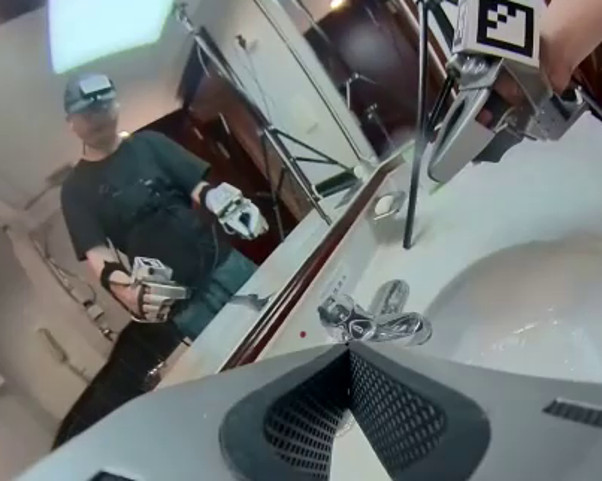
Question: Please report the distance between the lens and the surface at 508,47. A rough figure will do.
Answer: 92 mm, roughly.

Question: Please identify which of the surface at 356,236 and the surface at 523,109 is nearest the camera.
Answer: That would be the surface at 523,109.

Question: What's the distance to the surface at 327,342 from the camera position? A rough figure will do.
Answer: About 384 mm from the camera.

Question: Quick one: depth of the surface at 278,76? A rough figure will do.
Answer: Maybe 862 mm.

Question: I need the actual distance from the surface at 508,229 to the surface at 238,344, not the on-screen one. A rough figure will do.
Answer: Approximately 477 mm.

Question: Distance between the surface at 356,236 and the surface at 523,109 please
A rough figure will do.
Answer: 369 mm or so.

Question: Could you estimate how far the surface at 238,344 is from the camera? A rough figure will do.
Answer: The camera is 306 mm from the surface at 238,344.

